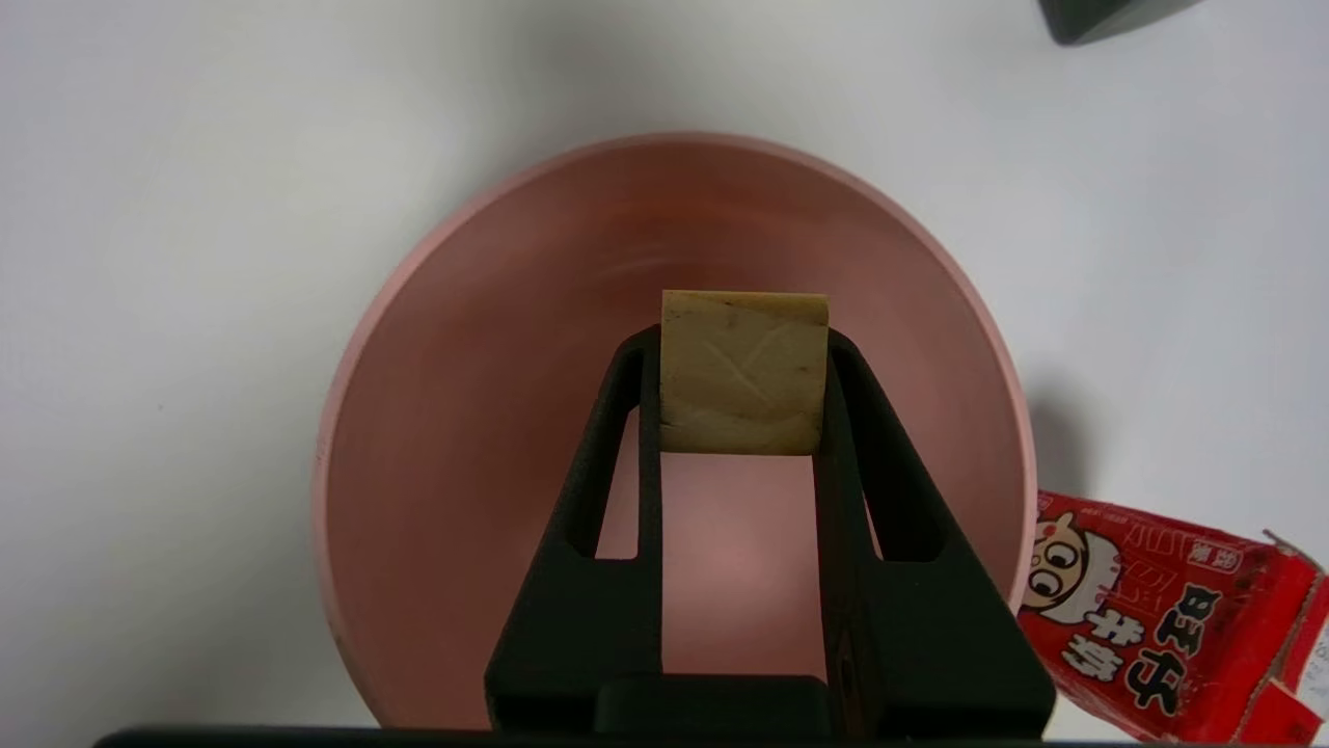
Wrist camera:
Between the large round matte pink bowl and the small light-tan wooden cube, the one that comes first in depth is the small light-tan wooden cube.
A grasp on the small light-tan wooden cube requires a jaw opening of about 0.03 meters.
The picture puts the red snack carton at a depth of 0.15 meters.
